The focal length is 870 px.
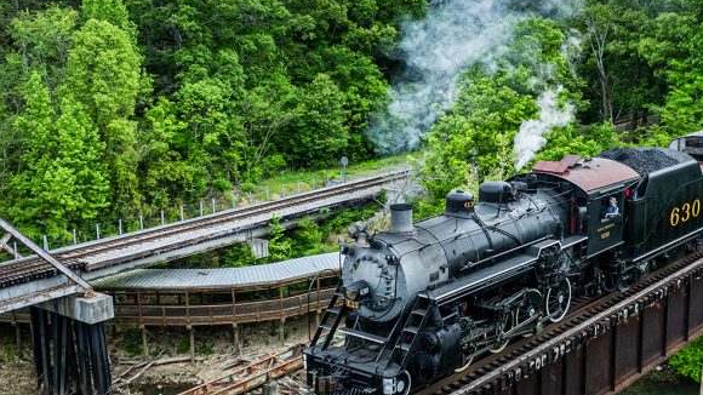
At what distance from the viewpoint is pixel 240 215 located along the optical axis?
3973 cm

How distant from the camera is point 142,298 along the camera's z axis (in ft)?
117

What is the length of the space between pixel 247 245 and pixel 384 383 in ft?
83.9

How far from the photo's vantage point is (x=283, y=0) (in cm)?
5212

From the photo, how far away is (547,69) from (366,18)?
15.9 m

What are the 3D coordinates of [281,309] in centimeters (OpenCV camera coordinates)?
(-268, 446, 3543)

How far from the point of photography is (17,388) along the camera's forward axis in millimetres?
35146

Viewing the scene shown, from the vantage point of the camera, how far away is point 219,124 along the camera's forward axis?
43627mm

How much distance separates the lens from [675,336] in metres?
20.0

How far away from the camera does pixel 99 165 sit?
38.1m

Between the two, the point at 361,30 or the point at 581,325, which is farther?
the point at 361,30

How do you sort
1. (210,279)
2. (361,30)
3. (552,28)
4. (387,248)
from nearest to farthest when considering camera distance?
(387,248), (210,279), (552,28), (361,30)

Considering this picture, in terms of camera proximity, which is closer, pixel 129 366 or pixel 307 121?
pixel 129 366

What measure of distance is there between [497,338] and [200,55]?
109 feet

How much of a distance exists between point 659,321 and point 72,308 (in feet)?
67.3

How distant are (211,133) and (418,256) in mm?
28893

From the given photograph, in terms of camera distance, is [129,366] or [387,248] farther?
[129,366]

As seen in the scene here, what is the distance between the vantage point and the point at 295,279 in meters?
35.2

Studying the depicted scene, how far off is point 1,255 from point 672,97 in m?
31.0

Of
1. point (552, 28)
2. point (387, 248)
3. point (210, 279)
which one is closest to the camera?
point (387, 248)

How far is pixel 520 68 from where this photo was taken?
4078cm

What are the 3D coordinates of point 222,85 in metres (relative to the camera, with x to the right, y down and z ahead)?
(-6.39, -5.67, 45.80)

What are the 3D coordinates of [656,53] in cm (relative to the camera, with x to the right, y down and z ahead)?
(1632, -773, 4529)
